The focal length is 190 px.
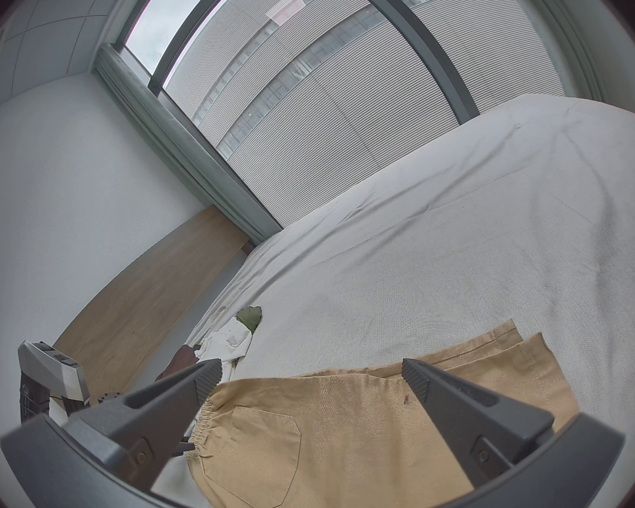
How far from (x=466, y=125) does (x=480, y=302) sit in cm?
90.0

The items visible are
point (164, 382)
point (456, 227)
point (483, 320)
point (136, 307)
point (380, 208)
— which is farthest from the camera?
point (136, 307)

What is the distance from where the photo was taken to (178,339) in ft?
2.64

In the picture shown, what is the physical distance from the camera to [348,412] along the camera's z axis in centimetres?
15.8

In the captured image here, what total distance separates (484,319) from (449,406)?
0.17 metres

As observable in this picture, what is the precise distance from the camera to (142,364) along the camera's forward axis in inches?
23.86

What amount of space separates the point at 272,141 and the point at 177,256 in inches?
35.52

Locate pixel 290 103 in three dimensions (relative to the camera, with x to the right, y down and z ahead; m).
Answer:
(-0.151, -0.875, 0.970)

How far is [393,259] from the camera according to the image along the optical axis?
1.110 feet

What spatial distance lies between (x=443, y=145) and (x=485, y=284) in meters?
0.71

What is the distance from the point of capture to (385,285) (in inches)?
11.92

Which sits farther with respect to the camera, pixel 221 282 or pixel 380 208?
pixel 221 282

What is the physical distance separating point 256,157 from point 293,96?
1.496 feet

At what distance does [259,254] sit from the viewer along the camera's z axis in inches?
45.68

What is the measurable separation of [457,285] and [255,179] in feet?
4.45

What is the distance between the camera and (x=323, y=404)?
0.585 feet

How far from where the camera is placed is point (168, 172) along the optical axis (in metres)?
1.19

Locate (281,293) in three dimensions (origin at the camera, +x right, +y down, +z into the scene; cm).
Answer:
(-10.2, 10.9, 53.6)

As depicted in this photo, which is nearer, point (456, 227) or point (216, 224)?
point (456, 227)

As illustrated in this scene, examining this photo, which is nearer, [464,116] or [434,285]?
[434,285]

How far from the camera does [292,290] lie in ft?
1.65

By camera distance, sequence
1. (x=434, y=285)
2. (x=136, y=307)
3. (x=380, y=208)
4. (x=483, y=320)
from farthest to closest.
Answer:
(x=136, y=307) > (x=380, y=208) > (x=434, y=285) > (x=483, y=320)

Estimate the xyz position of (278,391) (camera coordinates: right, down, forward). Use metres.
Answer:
(-0.050, 0.178, 0.217)
